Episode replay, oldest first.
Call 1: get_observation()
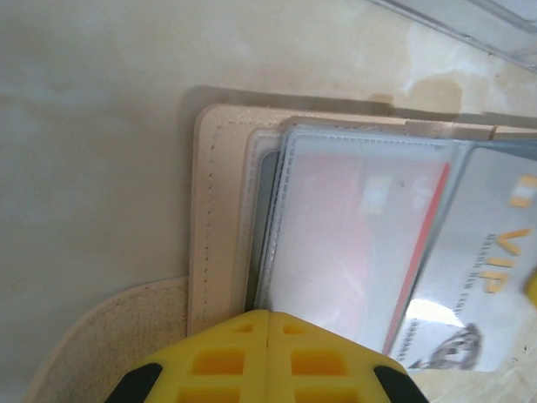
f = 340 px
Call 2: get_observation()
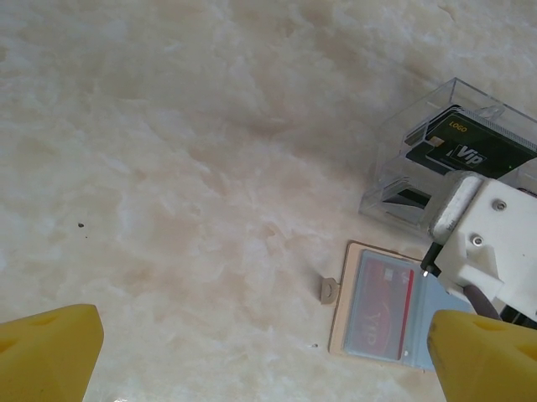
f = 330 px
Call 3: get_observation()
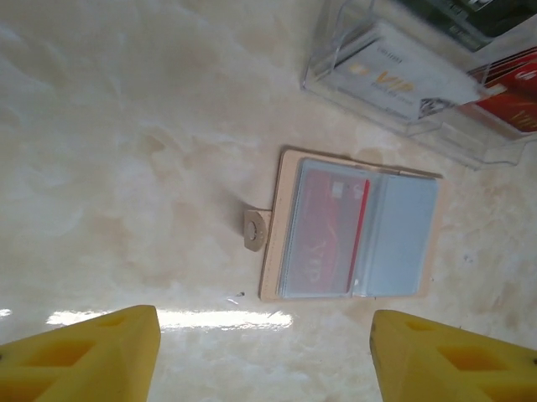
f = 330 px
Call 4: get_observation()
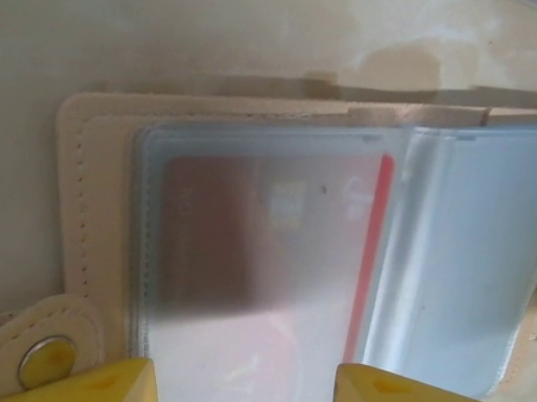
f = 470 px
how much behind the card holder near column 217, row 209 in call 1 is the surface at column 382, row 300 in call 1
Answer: Around 3 cm.
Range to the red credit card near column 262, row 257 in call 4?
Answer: Around 10 cm.
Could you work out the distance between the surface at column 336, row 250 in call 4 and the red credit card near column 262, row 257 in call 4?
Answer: Around 2 cm.
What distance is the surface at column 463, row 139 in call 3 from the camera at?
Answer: Around 28 cm.
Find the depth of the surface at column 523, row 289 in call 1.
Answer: Around 13 cm.
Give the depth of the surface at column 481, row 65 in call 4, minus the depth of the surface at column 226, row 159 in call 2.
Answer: -18 cm.
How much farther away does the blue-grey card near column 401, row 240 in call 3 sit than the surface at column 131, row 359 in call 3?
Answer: Around 18 cm.
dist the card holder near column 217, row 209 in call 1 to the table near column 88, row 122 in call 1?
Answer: Around 3 cm.
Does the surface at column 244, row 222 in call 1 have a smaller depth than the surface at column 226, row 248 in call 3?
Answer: Yes.
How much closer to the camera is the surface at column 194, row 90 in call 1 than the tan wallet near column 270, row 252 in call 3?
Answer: 15 cm.
